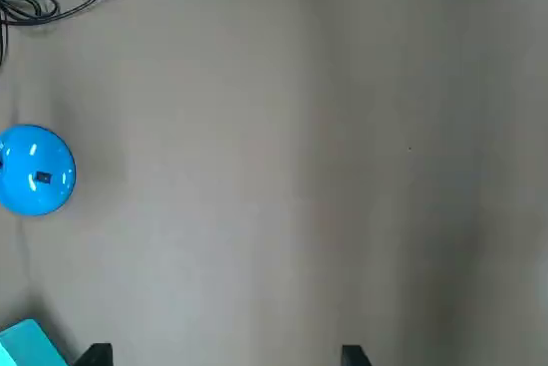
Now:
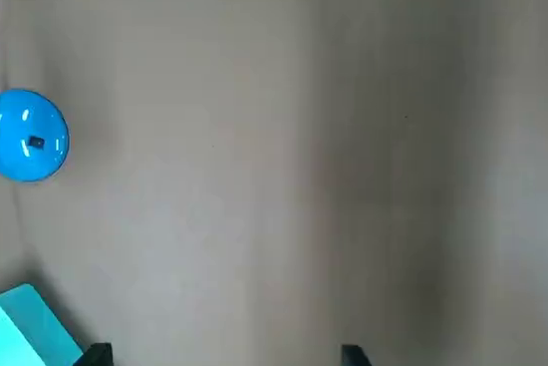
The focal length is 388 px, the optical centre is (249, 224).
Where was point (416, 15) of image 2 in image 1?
[423, 51]
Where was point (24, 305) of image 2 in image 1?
[25, 341]
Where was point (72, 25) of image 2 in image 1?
[81, 62]
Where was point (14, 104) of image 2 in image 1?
[22, 139]
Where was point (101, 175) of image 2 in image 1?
[107, 209]
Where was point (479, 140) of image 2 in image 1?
[489, 173]
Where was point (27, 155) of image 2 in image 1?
[33, 189]
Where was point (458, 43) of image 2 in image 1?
[465, 78]
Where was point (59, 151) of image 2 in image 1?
[65, 184]
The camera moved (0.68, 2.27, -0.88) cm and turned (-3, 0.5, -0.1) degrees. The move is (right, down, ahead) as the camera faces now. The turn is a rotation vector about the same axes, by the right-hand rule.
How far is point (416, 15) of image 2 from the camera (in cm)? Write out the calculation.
Same point in image 1: (423, 51)
Lens distortion: small
With the camera's turn undone = (423, 51) rotated by (3, -0.5, 0.1) degrees = (424, 27)
Disparity in y = 27 - 15 = 12 px
Pixels from centre = 27 - 224 = -197 px
Depth = (focal length · move down - pixels from centre · move ahead) / disparity = (388 · 2.27 - (-197) · (-0.88)) / 12 = (880.76 - 173.36) / 12 = 707.4 / 12 = 58.9 cm
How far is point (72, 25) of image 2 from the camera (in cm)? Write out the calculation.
Same point in image 1: (81, 62)
Lens distortion: small
With the camera's turn undone = (81, 62) rotated by (3, -0.5, 0.1) degrees = (73, 37)
Disparity in y = 37 - 25 = 12 px
Pixels from centre = 37 - 224 = -187 px
Depth = (focal length · move down - pixels from centre · move ahead) / disparity = (388 · 2.27 - (-187) · (-0.88)) / 12 = (880.76 - 164.56) / 12 = 716.2 / 12 = 59.7 cm
